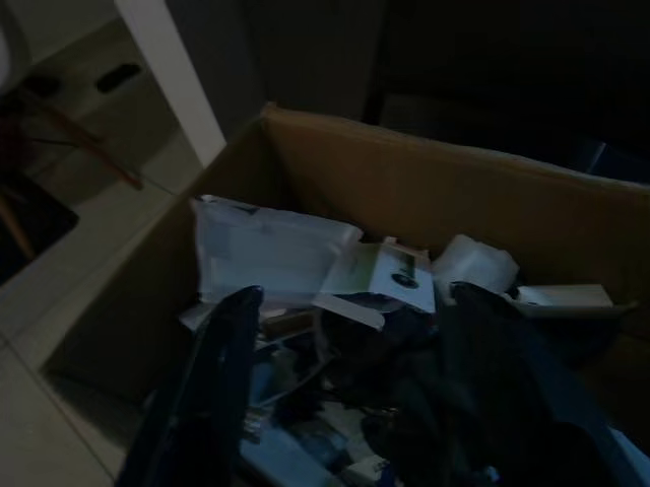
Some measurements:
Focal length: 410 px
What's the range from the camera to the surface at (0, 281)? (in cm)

94.0 cm, roughly.

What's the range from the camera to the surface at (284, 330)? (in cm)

27.9 cm, roughly.

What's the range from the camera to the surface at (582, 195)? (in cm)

22.1 cm, roughly.

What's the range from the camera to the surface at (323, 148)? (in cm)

29.3 cm, roughly.

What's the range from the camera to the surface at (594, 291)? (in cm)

25.9 cm, roughly.

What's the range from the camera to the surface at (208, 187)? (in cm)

28.6 cm, roughly.

